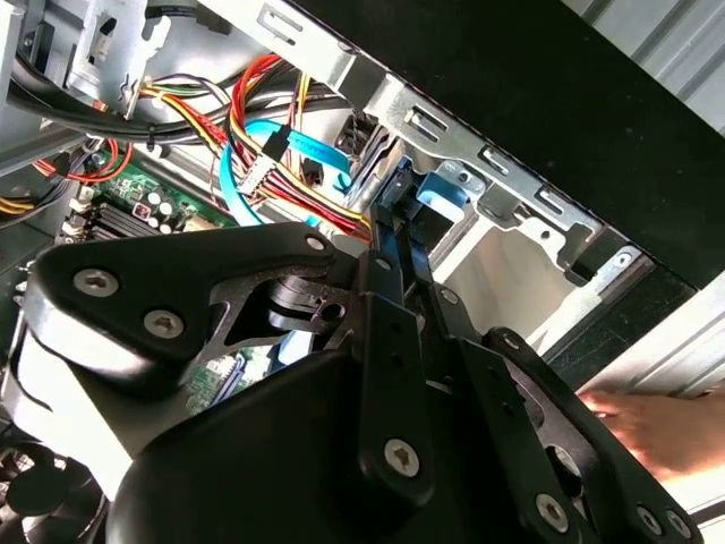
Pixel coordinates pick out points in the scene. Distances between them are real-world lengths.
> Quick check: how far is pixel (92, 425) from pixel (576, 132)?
12.8 centimetres.
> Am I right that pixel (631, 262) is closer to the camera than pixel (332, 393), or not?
No.
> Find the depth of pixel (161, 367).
6.7 centimetres.
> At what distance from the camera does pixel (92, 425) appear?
6.7 centimetres.
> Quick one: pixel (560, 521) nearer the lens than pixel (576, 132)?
Yes.
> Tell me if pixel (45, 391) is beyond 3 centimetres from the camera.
Yes.
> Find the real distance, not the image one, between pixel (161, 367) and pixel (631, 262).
14.3 centimetres.
